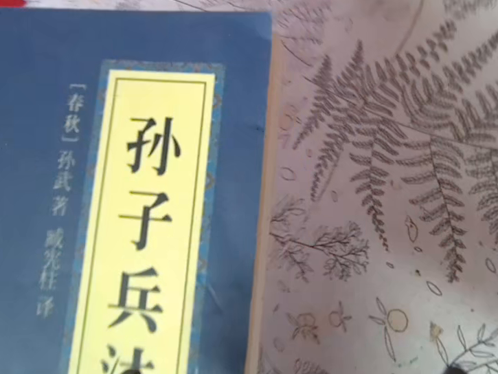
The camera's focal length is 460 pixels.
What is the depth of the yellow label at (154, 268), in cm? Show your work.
Actual span ~ 2.9 cm
Opposite edges: (83, 261), (197, 273)
Span in pixels = sqrt((197 - 83)**2 + (273 - 261)**2) = 115 px
Depth = focal length * actual span / span in pixels = 460 * 2.9 / 115 = 11.6 cm
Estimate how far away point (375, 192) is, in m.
0.205
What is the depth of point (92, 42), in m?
0.126
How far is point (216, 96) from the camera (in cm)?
11.9
